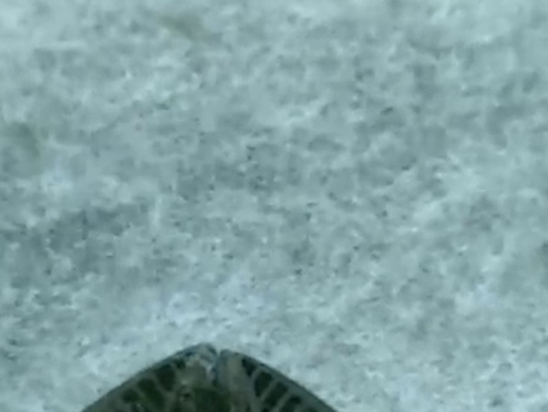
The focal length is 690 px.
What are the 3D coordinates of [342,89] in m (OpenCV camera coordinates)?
(0.011, -0.019, 0.115)

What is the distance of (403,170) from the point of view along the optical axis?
114 millimetres

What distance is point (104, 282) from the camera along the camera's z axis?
11.2 centimetres

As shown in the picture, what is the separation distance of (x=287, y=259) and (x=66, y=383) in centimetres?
4.1

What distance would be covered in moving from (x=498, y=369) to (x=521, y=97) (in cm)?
4.5

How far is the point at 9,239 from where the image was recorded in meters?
0.112

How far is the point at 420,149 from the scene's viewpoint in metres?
0.115

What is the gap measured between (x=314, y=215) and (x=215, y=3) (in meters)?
0.038

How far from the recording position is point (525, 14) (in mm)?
116

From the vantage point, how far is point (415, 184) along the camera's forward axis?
0.114 m

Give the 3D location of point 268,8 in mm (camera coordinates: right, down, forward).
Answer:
(-1, -33, 115)

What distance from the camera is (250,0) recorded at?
115mm

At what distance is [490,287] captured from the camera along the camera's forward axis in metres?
0.113

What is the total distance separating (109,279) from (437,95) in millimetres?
62

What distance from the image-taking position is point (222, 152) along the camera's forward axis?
0.374ft

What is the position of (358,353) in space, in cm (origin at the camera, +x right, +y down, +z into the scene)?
(1.4, 2.4, 11.2)

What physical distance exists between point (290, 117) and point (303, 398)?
0.148ft

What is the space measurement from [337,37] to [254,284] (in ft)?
0.141
